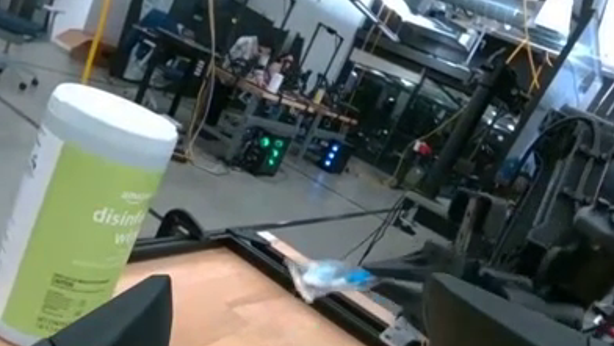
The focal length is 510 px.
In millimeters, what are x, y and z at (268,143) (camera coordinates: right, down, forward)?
(-400, -295, 5145)

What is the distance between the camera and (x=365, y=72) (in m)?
5.706

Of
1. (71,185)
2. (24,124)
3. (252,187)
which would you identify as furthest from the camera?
(252,187)

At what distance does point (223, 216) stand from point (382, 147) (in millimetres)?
2633

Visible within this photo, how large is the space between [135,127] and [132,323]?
0.323m

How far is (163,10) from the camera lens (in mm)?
4478

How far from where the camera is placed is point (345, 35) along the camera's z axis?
5724 millimetres

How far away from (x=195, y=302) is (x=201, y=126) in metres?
4.603

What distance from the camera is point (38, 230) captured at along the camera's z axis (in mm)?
372

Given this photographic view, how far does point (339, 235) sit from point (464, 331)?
14.097 feet

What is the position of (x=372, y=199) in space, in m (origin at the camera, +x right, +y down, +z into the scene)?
(0.664, 0.287, 5.444)

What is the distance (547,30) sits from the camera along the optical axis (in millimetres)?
4894

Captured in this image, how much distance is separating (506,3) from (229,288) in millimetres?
5221

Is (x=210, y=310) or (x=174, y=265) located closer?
(x=210, y=310)

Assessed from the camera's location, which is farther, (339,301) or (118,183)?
(339,301)

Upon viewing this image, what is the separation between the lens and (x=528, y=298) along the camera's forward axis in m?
0.435

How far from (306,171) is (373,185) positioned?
0.810 meters

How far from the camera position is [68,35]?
526.4 cm

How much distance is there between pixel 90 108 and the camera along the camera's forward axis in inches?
14.43

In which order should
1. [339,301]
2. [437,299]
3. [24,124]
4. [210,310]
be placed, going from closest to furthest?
[437,299]
[210,310]
[339,301]
[24,124]

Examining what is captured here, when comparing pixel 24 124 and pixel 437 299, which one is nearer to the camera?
pixel 437 299

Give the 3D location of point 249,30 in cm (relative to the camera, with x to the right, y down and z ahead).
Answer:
(-58.7, -142.4, 514.2)

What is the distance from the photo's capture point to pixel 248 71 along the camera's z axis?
505.6 centimetres
